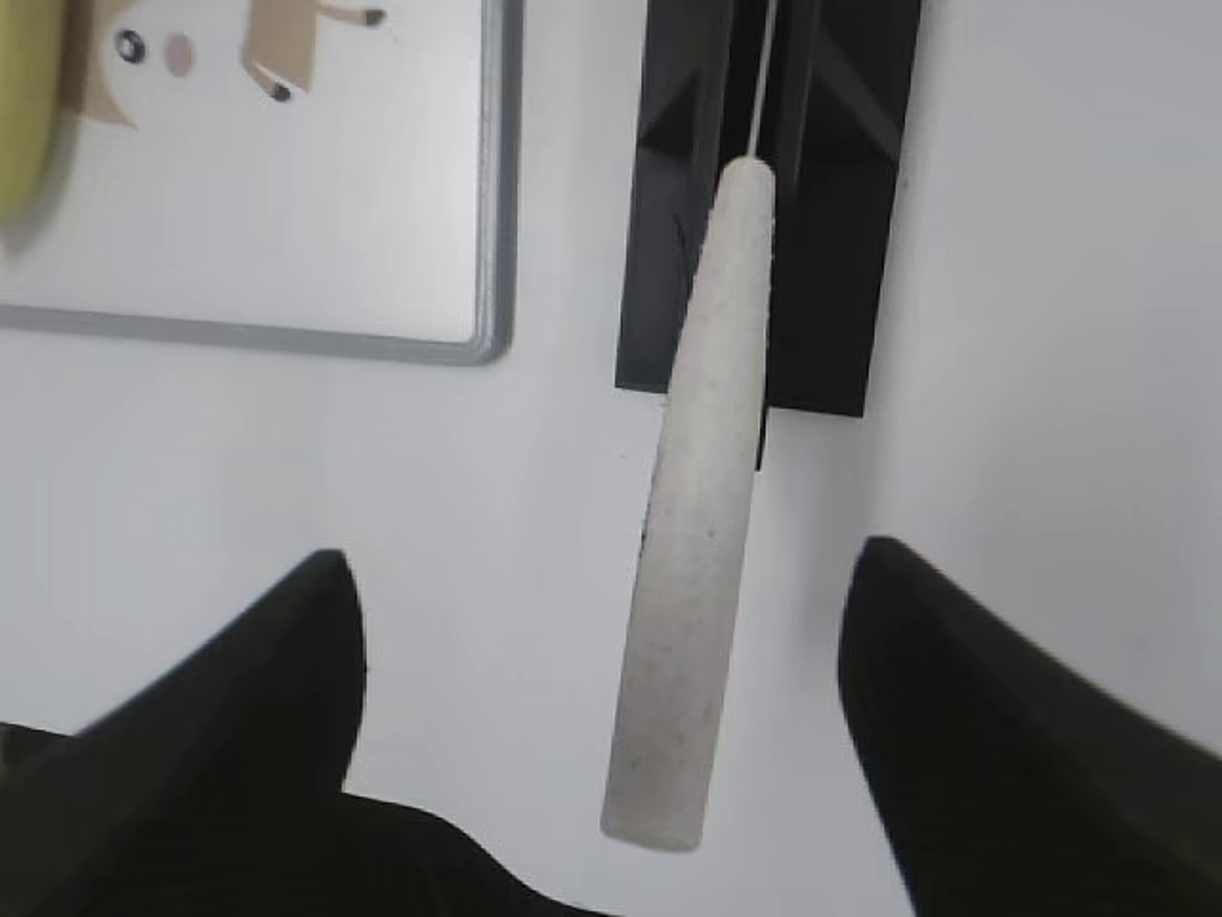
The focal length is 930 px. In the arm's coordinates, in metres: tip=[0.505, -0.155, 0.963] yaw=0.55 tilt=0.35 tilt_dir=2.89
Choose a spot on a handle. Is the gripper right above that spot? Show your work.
Handle: at (697, 537)
Where the gripper would land: (664, 520)
Gap right in the image ≈ 0.006 m
Gap up in the image ≈ -0.004 m
Image right, in the arm's axes = (cos(yaw), sin(yaw)) = (cos(0.55), sin(0.55)) = (0.853, 0.523)
Image up, in the arm's axes = (-sin(yaw), cos(yaw)) = (-0.523, 0.853)
Move = gap right × image right + gap up × image up = 0.006 × (0.853, 0.523) + (-0.004) × (-0.523, 0.853) = (0.007, 0.000) m
New position = tip + move = (0.505, -0.155) + (0.007, 0.000) = (0.512, -0.155) m
Distance to move = √(0.007² + 0.000²) = 0.007 m
Lined up (within 0.02 m)? 0.007 < 0.02, so yes
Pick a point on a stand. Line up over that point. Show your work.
Stand: at (841, 230)
Where the gripper would land: (664, 520)
Gap right in the image ≈ 0.030 m
Gap up in the image ≈ 0.053 m
Image right, in the arm's axes = (cos(yaw), sin(yaw)) = (cos(0.55), sin(0.55)) = (0.853, 0.523)
Image up, in the arm's axes = (-sin(yaw), cos(yaw)) = (-0.523, 0.853)
Move = gap right × image right + gap up × image up = 0.030 × (0.853, 0.523) + 0.053 × (-0.523, 0.853) = (-0.002, 0.061) m
New position = tip + move = (0.505, -0.155) + (-0.002, 0.061) = (0.503, -0.094) m
Distance to move = √((-0.002)² + 0.061²) = 0.061 m
Lined up to begin with (within 0.02 m)? 0.061 ≥ 0.02, so no
